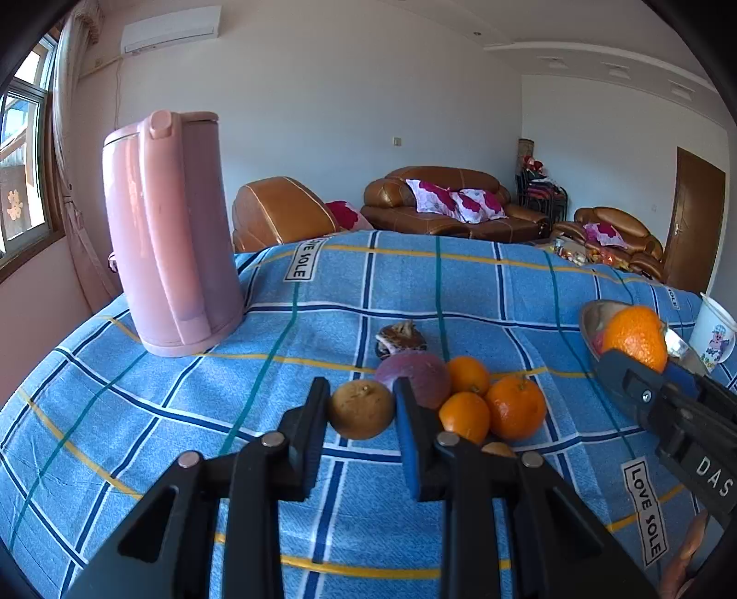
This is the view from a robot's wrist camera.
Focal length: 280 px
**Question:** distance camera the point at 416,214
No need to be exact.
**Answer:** 2.14 m

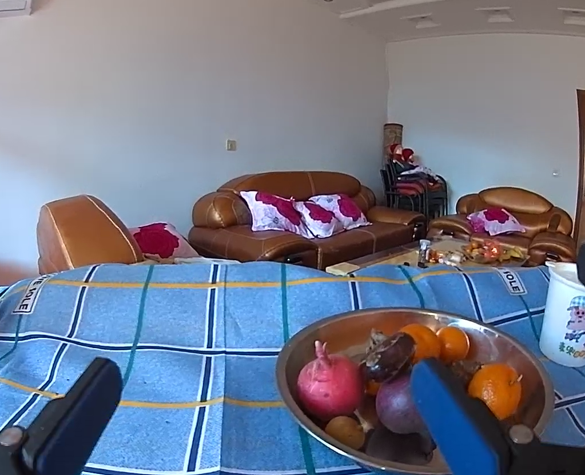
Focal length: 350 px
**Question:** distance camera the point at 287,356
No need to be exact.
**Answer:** 0.27 m

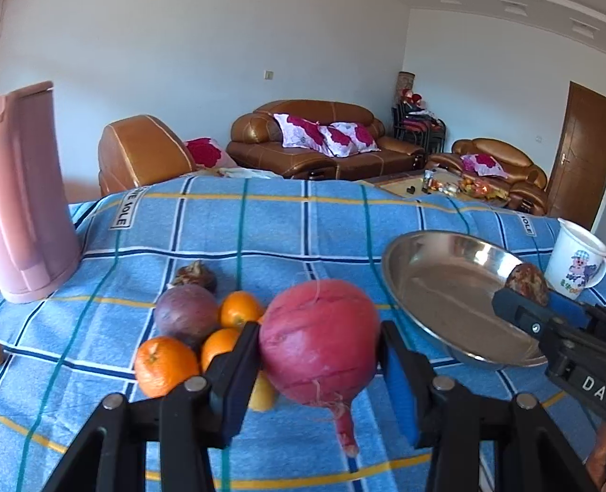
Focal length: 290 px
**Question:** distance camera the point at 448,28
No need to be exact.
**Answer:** 3.07 m

